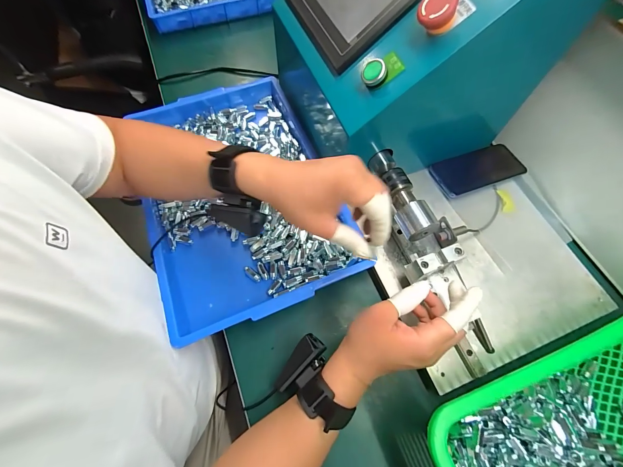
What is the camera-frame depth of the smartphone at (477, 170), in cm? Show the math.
Opposite edges: (437, 183), (516, 157)
Actual size across the line of sight ≈ 13.8 cm
Size in the image = √((516 − 437)² + (183 − 157)²) = 83 px
Focal length ≈ 290 px
Distance = focal length × actual size ÷ size in the image = 290 × 13.8 ÷ 83 = 48.2 cm
